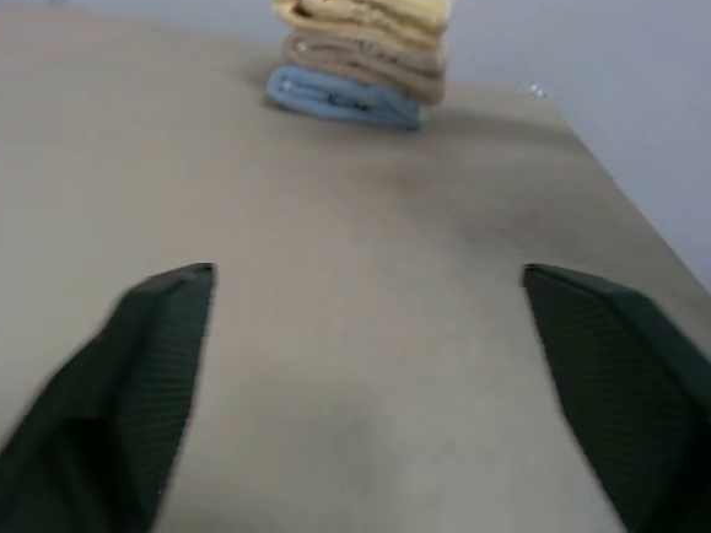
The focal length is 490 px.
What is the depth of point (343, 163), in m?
0.366
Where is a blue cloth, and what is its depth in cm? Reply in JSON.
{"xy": [345, 96], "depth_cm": 43.2}
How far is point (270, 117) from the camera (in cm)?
43.2
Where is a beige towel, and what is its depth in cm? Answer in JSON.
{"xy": [359, 57], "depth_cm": 41.7}
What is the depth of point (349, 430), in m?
0.163
